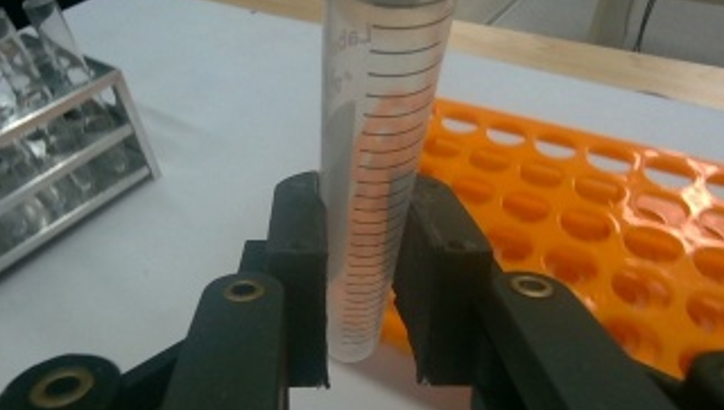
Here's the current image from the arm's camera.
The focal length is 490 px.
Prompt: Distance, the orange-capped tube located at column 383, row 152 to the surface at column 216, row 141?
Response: Between the orange-capped tube located at column 383, row 152 and the surface at column 216, row 141, the distance is 28.1 cm.

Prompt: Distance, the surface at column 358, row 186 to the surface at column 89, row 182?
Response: Between the surface at column 358, row 186 and the surface at column 89, row 182, the distance is 24.9 cm.

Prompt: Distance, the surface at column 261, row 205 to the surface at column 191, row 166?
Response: Between the surface at column 261, row 205 and the surface at column 191, row 166, the distance is 6.2 cm.

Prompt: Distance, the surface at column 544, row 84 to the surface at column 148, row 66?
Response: Between the surface at column 544, row 84 and the surface at column 148, row 66, the distance is 31.4 cm.

